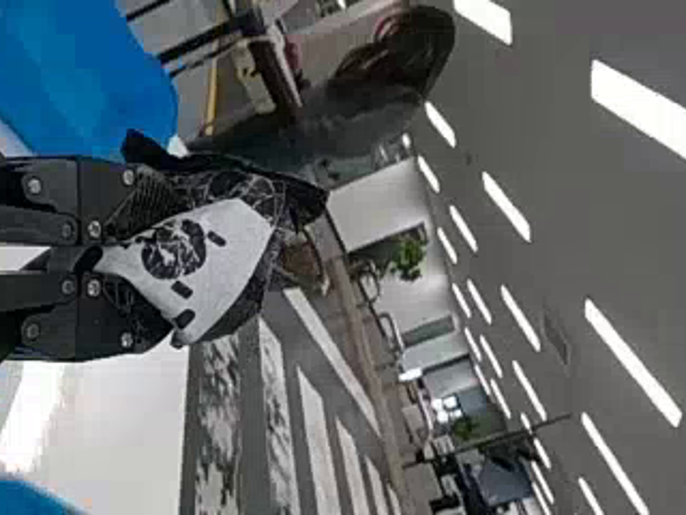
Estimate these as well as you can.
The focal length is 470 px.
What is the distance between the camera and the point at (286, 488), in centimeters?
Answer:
It's about 265.9 cm away.
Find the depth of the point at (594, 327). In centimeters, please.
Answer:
It's about 465.2 cm away.
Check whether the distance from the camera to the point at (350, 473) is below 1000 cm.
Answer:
yes
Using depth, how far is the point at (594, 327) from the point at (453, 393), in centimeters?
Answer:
About 583.8 cm apart.
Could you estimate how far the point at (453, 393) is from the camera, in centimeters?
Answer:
I'd say 1004.5 cm.
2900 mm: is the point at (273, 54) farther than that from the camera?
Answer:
no
